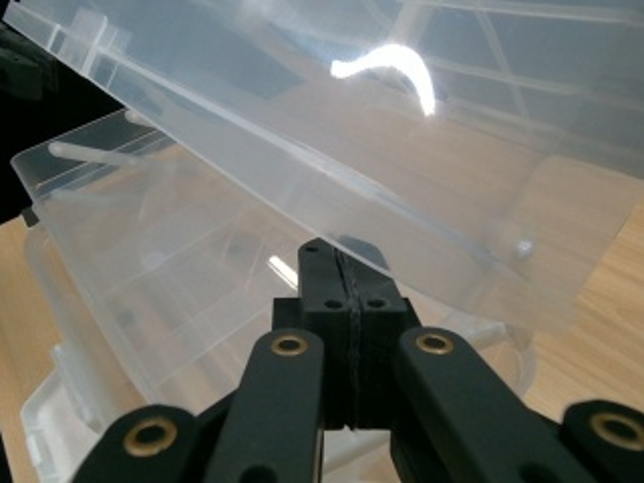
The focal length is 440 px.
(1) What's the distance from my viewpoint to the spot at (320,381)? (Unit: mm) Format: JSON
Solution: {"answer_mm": 62}
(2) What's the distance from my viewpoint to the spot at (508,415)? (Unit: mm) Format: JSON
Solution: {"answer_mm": 55}
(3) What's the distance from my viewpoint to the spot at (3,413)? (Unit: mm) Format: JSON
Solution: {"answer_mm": 324}
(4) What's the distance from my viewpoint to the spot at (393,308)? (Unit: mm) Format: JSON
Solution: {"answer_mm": 78}
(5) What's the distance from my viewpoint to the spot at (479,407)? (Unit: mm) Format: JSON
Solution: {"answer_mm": 56}
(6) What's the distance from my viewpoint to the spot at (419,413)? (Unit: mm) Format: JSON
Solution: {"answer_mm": 62}
